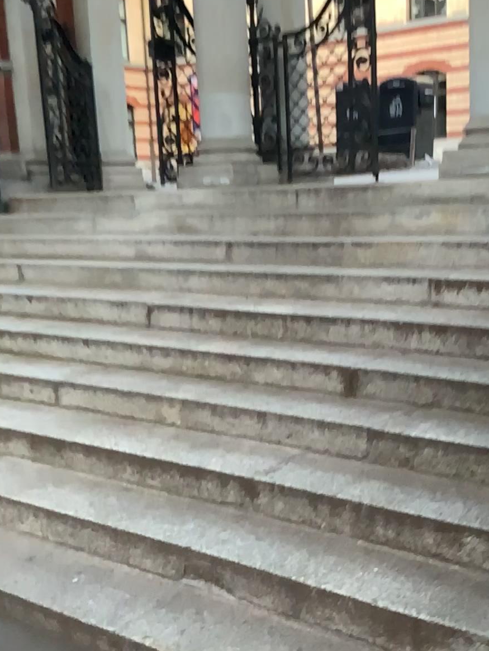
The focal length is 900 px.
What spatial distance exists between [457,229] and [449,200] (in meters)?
0.45

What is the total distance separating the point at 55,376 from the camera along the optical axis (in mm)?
4415

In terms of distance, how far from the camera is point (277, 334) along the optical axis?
409 cm

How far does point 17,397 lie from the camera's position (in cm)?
439

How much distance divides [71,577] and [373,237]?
2484 millimetres

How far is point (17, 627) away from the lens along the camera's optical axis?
2.87 meters

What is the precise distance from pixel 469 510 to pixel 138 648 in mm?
1079

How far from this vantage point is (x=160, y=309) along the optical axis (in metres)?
4.73

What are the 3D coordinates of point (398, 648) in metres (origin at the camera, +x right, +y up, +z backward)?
(0.42, -0.88, -2.40)

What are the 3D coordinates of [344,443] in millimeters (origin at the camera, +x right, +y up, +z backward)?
(369, -435, -3284)

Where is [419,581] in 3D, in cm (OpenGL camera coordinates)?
(51, -74, -254)

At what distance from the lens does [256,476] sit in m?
3.20

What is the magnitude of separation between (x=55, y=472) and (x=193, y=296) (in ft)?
4.47

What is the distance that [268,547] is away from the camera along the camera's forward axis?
9.36ft

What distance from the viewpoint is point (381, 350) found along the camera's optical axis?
3.68 metres

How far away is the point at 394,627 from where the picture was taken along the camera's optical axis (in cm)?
247
